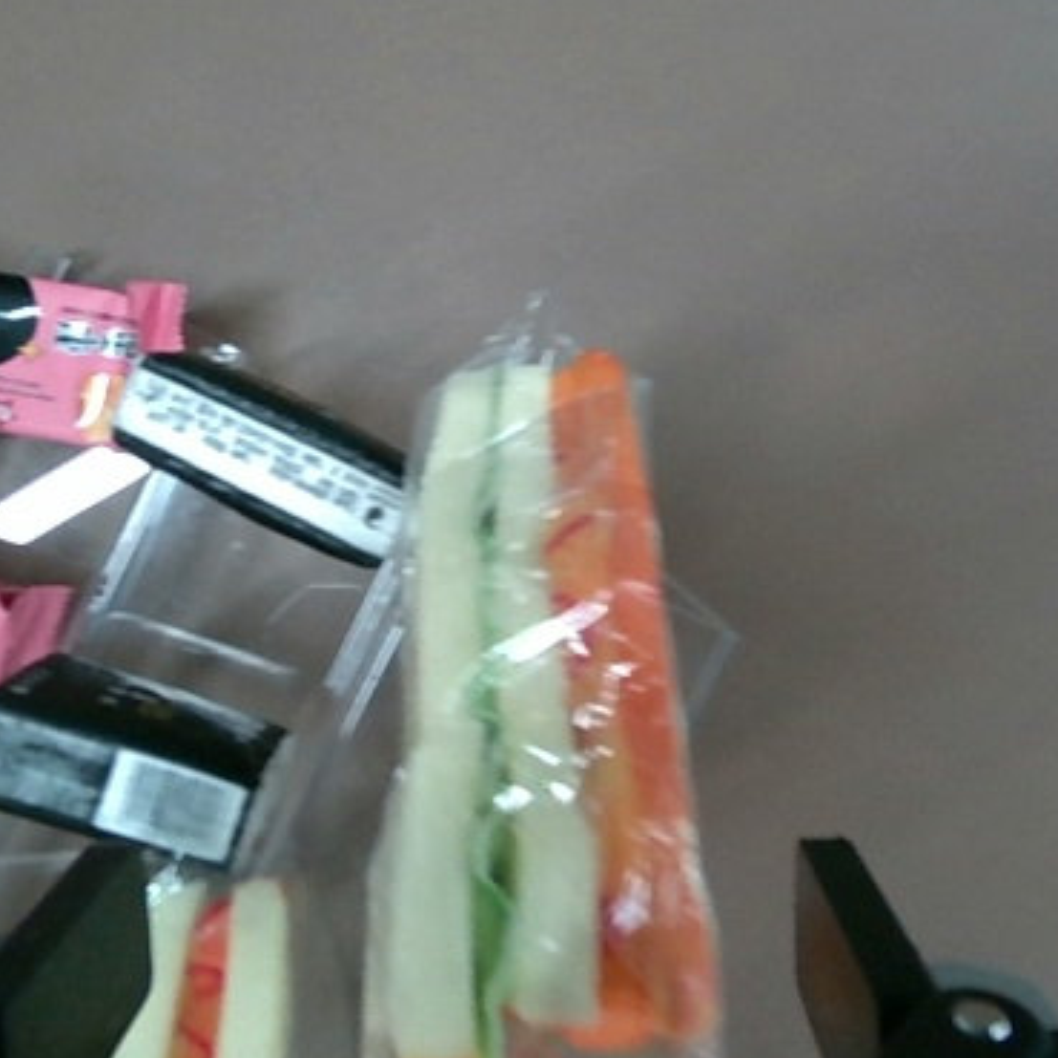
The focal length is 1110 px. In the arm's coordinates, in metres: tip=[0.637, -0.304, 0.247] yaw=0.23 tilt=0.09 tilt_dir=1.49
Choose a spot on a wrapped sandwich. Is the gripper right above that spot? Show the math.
Wrapped sandwich: at (554, 755)
Going straight down, the gripper lands at: (492, 755)
Error right in the image ≈ 0.011 m
Error up in the image ≈ -0.001 m
Image right, in the arm's axes = (cos(yaw), sin(yaw)) = (cos(0.23), sin(0.23)) = (0.974, 0.228)
Image up, in the arm's axes = (-sin(yaw), cos(yaw)) = (-0.228, 0.974)
Move = error right × image right + error up × image up = 0.011 × (0.974, 0.228) + (-0.001) × (-0.228, 0.974) = (0.011, 0.002) m
Goal = tip + move = (0.637, -0.304) + (0.011, 0.002) = (0.648, -0.302) m
Length of the move = √(0.011² + 0.002²) = 0.011 m
Lined up (within 0.02 m)? 0.011 < 0.02, so yes
